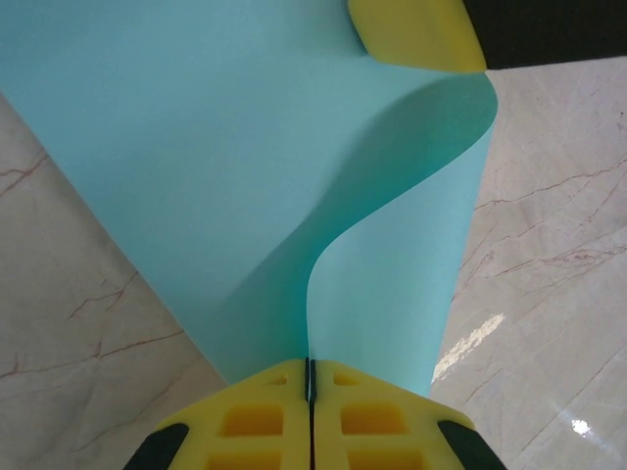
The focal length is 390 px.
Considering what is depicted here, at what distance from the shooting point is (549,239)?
131 millimetres

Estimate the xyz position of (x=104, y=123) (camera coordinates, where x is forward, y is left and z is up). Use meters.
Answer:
(0.075, 0.040, 0.022)

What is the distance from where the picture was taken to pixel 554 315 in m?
0.138

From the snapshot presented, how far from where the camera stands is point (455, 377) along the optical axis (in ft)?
0.403

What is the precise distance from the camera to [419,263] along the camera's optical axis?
0.106m

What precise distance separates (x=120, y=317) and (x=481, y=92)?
0.109m

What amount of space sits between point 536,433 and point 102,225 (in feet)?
0.533

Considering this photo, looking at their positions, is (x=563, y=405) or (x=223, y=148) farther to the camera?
(x=563, y=405)

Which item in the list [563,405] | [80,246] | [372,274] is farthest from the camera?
[563,405]

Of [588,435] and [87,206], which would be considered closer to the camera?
[87,206]

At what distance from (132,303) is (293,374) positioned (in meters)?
0.038

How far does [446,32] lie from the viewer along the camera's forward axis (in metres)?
0.063

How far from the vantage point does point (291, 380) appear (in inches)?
3.07

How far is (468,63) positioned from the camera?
0.210 feet

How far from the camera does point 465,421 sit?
0.063m

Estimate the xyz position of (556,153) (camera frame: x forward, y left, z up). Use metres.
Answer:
(0.127, -0.083, 0.028)

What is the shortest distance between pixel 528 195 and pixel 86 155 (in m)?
0.126

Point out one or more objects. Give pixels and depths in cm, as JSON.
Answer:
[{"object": "sheet", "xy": [245, 177], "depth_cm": 8.7}]
